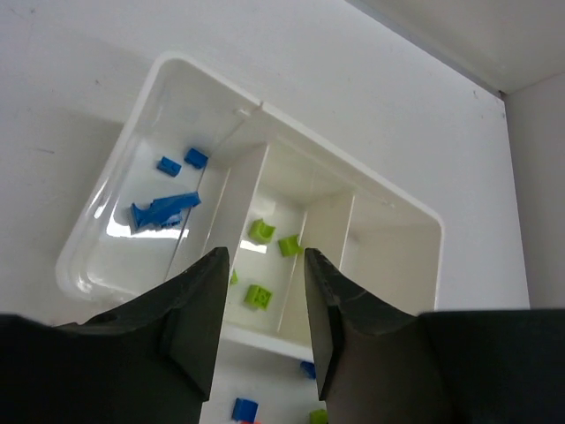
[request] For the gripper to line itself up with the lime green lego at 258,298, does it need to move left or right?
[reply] left
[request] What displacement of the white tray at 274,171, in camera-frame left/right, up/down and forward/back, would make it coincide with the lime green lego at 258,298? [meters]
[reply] 0.013 m left, then 0.103 m down, then 0.004 m back
